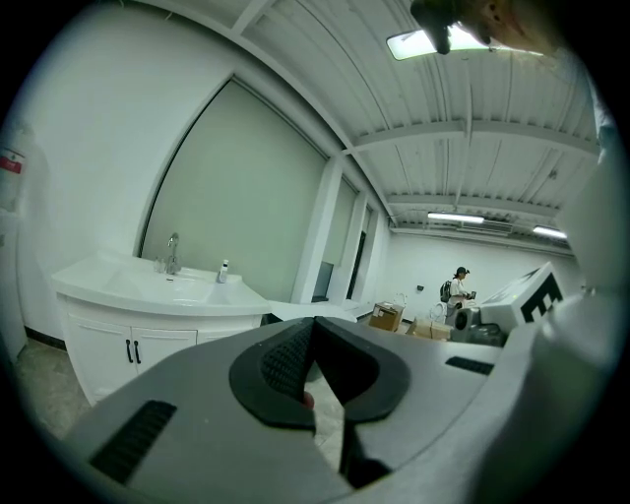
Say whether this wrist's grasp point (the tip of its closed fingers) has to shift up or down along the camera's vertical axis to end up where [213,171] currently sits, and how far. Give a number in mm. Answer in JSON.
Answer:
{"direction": "up", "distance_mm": 661}

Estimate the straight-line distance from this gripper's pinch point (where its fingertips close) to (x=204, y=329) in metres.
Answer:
0.699

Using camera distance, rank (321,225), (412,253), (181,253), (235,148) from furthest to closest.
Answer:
(412,253) > (321,225) > (235,148) > (181,253)

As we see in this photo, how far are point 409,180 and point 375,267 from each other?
1950 mm

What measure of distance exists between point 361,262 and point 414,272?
5.589 feet

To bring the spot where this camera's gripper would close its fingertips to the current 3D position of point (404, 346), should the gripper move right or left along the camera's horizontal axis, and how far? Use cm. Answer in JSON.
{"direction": "right", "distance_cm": 4.0}

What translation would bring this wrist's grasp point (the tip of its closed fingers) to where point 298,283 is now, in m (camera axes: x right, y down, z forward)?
(-0.164, 0.341, 1.587)

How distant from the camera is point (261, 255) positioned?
54.01 inches

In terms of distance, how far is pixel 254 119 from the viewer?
1075 mm

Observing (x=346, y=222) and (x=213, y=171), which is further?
(x=346, y=222)

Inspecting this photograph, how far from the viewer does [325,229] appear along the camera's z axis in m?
1.785

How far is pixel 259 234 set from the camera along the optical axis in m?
1.329

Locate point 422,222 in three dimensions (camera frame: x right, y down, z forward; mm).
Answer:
(2944, -727, 3397)

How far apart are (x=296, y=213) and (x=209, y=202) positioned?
2.944 ft

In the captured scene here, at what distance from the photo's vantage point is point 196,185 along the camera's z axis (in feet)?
2.880

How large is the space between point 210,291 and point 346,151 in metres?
2.168

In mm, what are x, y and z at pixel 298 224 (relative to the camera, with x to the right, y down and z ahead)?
(-153, -288, 1668)

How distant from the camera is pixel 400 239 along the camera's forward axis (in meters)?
3.785

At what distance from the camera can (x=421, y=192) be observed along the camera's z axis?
2.346m

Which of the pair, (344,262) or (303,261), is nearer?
(303,261)

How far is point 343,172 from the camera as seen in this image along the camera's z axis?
2155mm

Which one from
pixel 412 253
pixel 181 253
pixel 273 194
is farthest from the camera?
pixel 412 253

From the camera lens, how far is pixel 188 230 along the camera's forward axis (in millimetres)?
889

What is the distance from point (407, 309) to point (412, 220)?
2.345 meters

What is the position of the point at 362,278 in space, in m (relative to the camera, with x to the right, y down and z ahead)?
(1.041, 0.576, 2.944)

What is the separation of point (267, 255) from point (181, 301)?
97.9 cm

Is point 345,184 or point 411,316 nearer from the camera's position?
point 345,184
